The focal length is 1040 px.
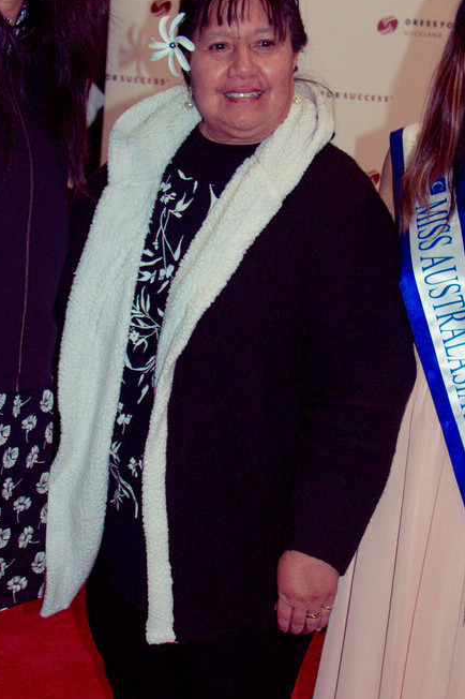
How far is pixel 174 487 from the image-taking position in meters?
1.40

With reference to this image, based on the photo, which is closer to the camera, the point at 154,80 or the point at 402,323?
the point at 402,323

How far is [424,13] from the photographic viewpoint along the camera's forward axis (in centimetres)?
339

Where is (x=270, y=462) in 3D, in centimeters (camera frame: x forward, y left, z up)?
(143, -5, -16)

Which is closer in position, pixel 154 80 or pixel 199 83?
pixel 199 83

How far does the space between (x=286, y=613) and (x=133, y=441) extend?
325 mm

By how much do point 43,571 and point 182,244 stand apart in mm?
522

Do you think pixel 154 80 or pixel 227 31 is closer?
pixel 227 31

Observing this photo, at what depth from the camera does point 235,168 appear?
1.45 meters

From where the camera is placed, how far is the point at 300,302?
138 cm

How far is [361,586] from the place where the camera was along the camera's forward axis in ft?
4.88

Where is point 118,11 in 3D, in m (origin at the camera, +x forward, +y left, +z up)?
(3.44, 0.37, 1.11)

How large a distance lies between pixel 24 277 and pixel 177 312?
0.67ft

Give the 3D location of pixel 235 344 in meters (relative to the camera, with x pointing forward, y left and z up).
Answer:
(1.38, 0.00, 0.01)

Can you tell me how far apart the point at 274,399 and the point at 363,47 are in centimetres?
227

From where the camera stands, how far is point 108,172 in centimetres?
153

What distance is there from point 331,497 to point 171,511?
22 cm

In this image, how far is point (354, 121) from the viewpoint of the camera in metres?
3.45

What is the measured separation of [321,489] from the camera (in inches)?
54.5

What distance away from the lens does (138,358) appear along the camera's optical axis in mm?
1477

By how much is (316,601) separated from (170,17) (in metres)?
0.84
